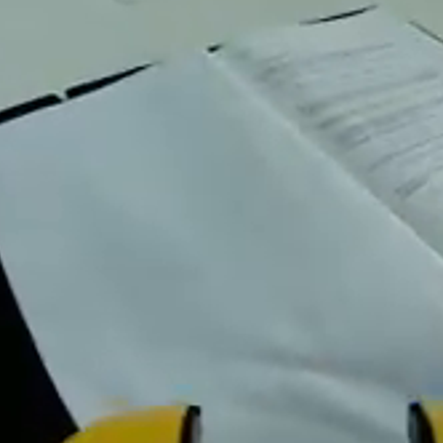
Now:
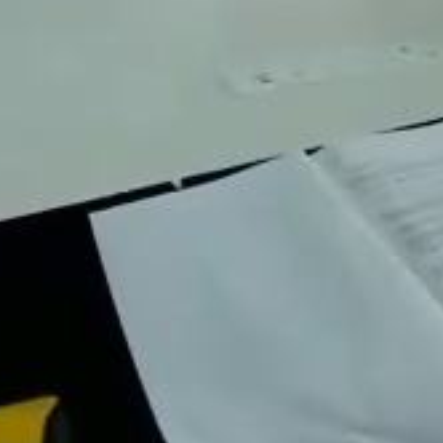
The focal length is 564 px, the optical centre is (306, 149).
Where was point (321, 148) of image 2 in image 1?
[224, 45]
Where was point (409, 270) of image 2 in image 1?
[340, 167]
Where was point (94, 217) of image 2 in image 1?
out of view
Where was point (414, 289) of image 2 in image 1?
[350, 188]
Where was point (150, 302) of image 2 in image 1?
[34, 231]
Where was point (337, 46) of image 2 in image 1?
out of view
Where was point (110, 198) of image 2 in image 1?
out of view
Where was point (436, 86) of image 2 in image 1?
out of view
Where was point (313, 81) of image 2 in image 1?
out of view
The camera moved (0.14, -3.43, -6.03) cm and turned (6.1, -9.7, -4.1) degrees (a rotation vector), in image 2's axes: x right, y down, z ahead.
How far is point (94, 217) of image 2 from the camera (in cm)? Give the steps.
In image 1: out of view, so can't triangulate
Depth ≈ 39.6 cm
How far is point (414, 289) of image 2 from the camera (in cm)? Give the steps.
In image 1: (350, 188)
Lens distortion: too large to triangulate
Depth ≈ 35.2 cm
